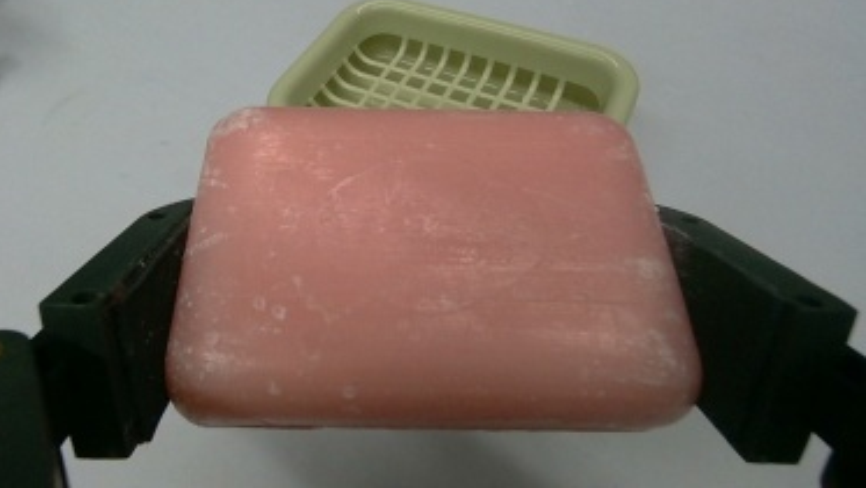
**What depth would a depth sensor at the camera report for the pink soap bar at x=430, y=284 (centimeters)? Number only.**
7.0

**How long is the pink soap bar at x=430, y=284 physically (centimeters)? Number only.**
7.1

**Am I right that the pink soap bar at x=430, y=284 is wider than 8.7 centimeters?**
No.

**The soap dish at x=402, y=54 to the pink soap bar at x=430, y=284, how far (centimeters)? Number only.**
16.8

